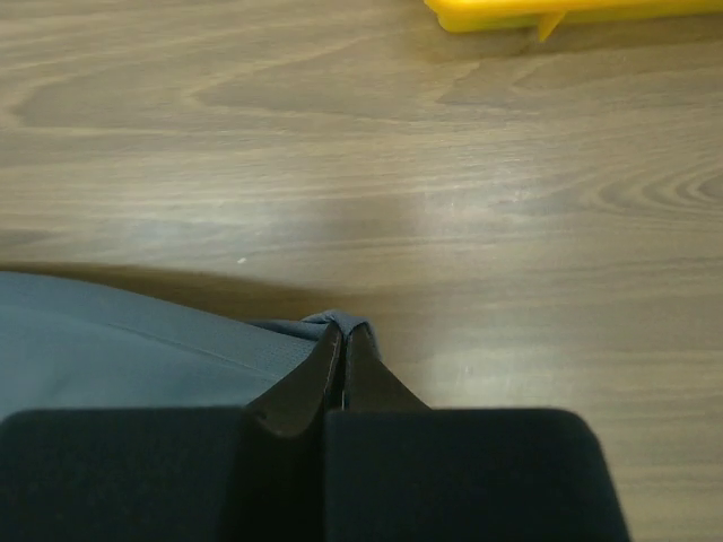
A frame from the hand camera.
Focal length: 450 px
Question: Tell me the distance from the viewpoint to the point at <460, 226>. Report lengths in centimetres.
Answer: The camera is 24.3 centimetres from the point at <460, 226>.

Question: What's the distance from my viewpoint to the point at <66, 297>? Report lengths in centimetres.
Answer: 23.3 centimetres.

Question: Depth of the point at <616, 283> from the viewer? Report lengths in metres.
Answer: That's 0.241 metres.

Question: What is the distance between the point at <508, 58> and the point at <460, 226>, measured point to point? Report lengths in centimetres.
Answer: Around 9.2 centimetres, point to point.

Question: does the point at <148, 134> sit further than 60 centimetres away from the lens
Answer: No.

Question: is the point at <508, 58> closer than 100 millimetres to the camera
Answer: No.

